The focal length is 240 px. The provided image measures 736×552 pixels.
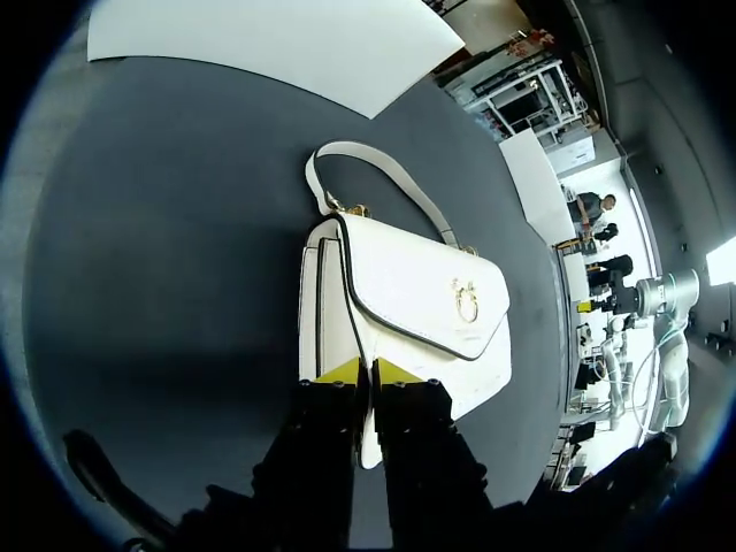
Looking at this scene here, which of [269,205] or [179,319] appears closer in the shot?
[179,319]

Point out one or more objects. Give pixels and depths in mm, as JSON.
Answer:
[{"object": "white leather flap handbag", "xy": [403, 300], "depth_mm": 128}]

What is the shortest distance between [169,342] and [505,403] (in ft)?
1.443

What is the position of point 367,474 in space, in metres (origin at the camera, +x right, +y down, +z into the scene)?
(0.000, 0.165, 0.151)

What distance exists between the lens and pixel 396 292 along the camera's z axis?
0.127 metres

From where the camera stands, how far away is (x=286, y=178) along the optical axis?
0.172 m

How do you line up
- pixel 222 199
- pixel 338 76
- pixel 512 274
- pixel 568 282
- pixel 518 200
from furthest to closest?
pixel 568 282
pixel 518 200
pixel 512 274
pixel 338 76
pixel 222 199

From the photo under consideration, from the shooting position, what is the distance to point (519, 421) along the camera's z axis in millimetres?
349

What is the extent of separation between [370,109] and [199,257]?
9.15 inches

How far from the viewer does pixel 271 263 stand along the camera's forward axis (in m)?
0.153

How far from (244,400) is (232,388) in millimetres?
11

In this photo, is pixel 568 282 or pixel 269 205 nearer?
pixel 269 205

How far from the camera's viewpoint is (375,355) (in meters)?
0.120

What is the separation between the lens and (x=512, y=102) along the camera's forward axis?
2.353 m

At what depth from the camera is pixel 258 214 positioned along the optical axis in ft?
0.502

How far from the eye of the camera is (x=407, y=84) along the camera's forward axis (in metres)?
0.190

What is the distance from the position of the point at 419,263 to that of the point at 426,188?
0.594 ft

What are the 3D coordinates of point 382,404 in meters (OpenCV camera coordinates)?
(0.005, 0.046, 0.078)
